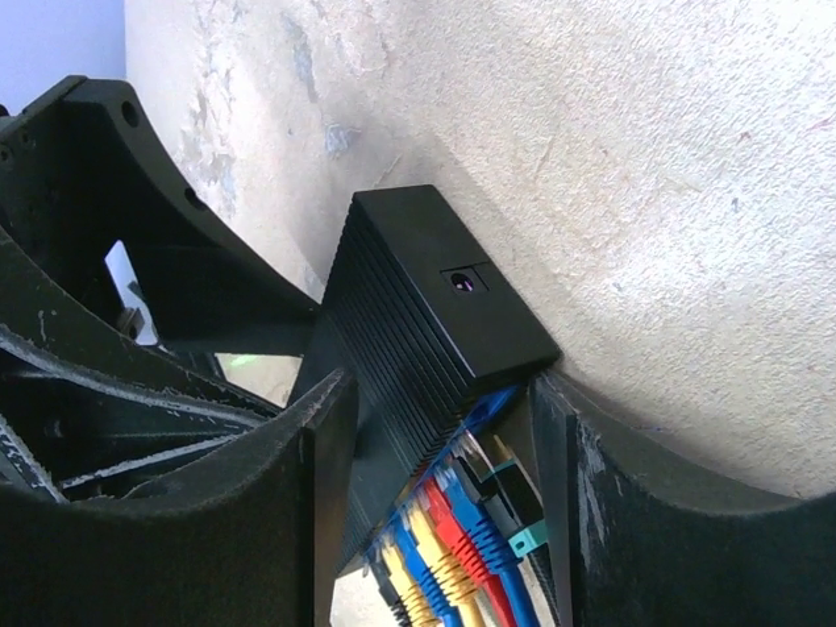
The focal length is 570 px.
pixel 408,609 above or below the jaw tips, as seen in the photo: below
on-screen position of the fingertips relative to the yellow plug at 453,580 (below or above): above
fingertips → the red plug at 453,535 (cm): 4.1
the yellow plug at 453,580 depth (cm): 17.0
